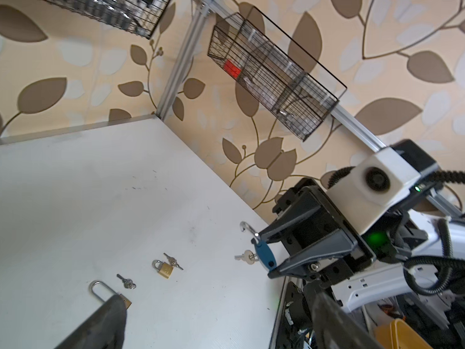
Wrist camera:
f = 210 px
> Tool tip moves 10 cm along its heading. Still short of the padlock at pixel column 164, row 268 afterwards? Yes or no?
yes
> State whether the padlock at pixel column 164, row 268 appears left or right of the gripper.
left
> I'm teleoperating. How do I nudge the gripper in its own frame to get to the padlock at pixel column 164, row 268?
left by 11.8 cm / down by 26.1 cm / forward by 27.0 cm
